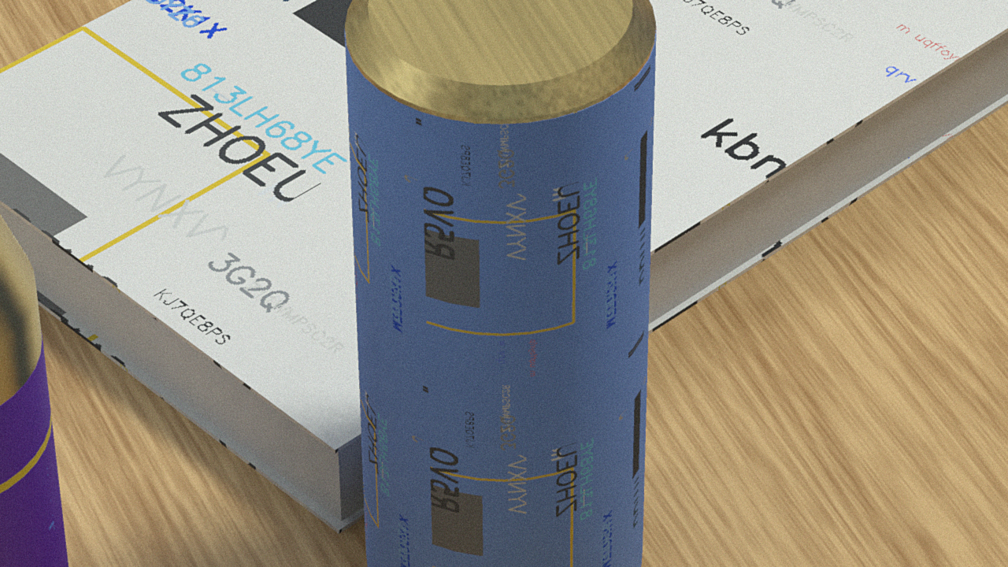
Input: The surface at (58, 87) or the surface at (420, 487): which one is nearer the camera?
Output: The surface at (420, 487) is closer to the camera.
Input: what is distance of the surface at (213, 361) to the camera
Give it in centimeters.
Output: 72.5 centimetres from the camera.
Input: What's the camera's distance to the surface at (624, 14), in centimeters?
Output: The depth is 62.2 centimetres.
